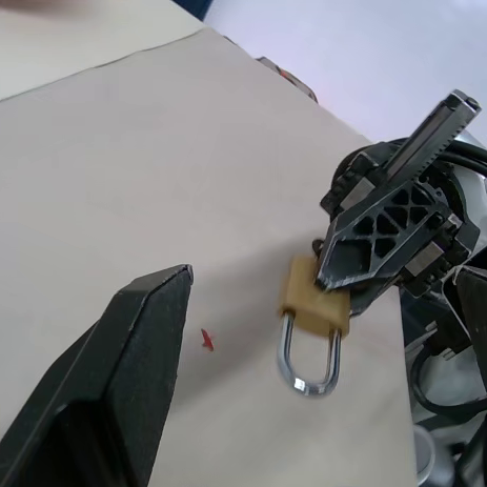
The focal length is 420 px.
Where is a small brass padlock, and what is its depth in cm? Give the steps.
Position in the image: (311, 309)
Opposite edges: (283, 325), (348, 326)
Span in pixels = √((348 − 283)² + (326 − 325)²) = 65 px
Real span ≈ 2.0 cm
Depth = focal length × real span / span in pixels = 420 × 2.0 / 65 = 12.9 cm
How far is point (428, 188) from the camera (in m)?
0.171
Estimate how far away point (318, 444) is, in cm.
25.3
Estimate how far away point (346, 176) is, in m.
0.172
